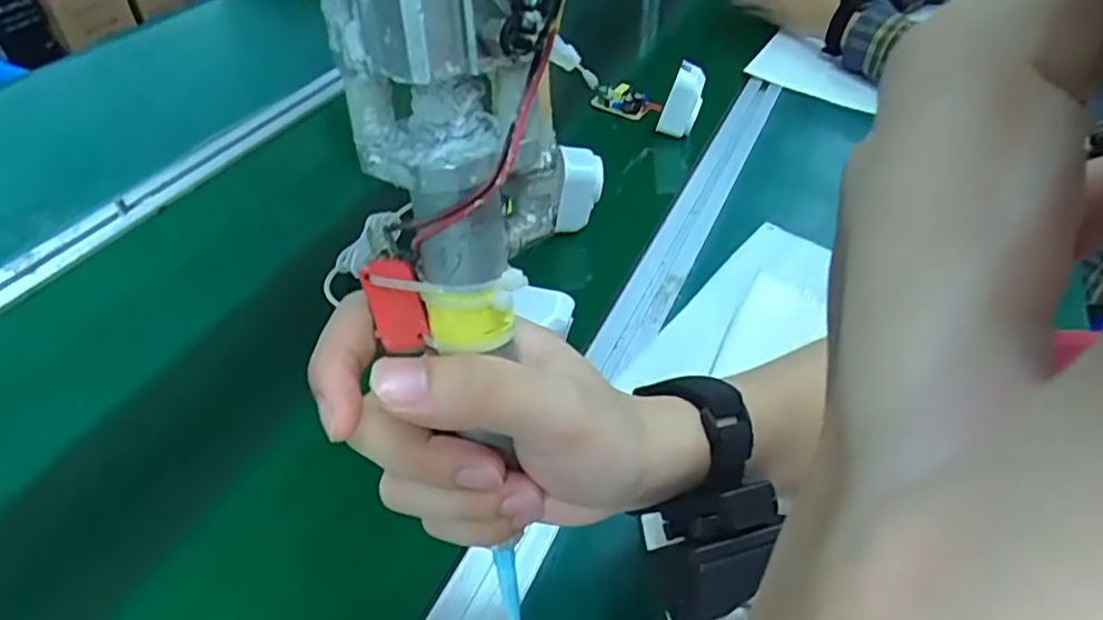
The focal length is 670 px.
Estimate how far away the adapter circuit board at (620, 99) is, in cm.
73.8
